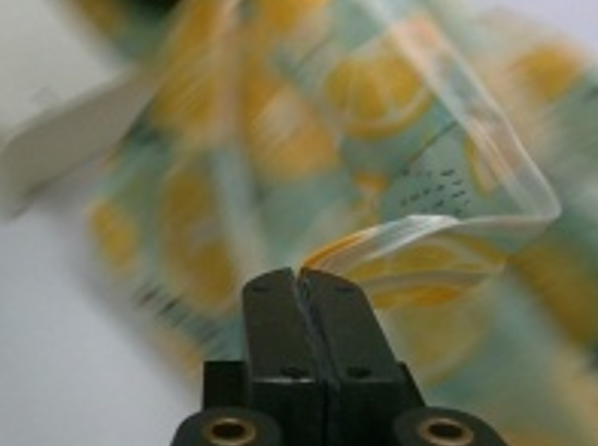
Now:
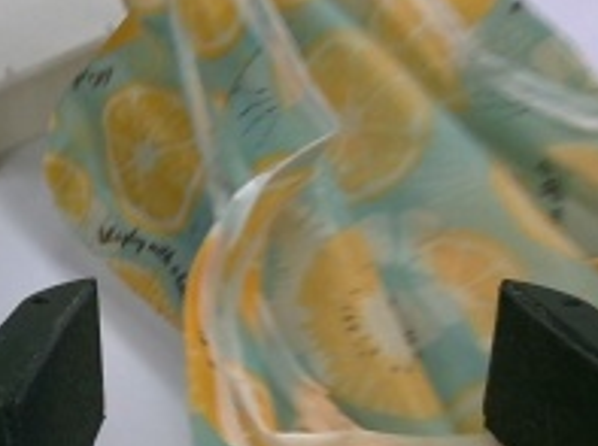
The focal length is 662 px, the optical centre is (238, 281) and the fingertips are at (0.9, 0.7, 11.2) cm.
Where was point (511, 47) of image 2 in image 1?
[593, 137]
